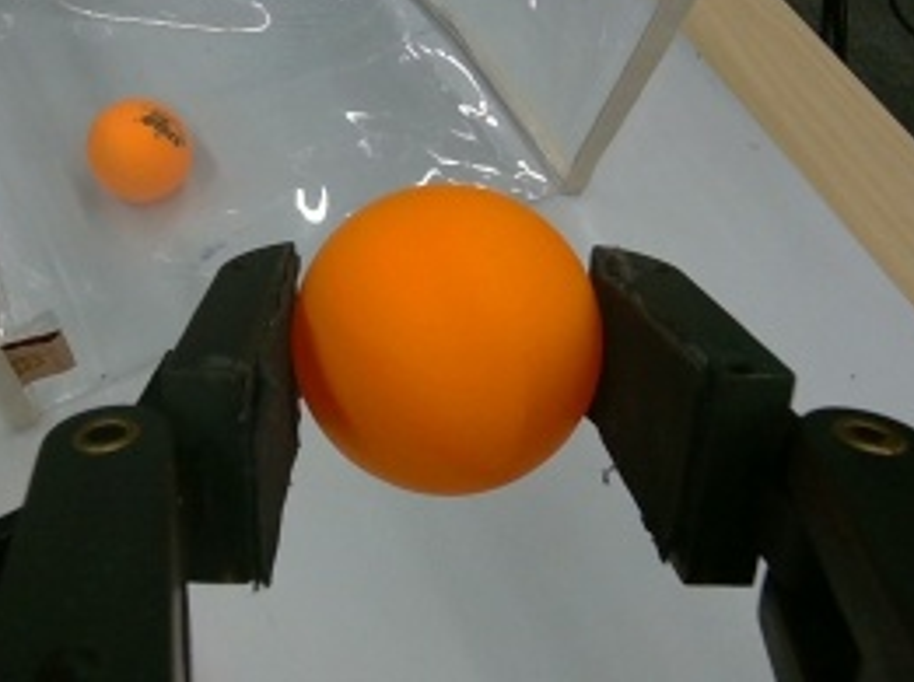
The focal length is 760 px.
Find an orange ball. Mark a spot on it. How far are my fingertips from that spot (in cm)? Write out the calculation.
Where the fingertips would meet: pixel (440, 305), depth ≈ 11.2 cm
Orange ball: pixel (446, 309), depth ≈ 8.0 cm
Forward = object depth − fingertip depth = 8.0 − 11.2 = -3.2 cm
Right of the fingertips ≈ -0.2 cm
Down from the fingertips ≈ -0.2 cm
Distance = √(forward² + right² + down²) = √((-3.2)² + (-0.2)² + (-0.2)²) = 3.2 cm
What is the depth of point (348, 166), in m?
0.333
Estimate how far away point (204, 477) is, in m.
0.073
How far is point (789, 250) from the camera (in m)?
0.340
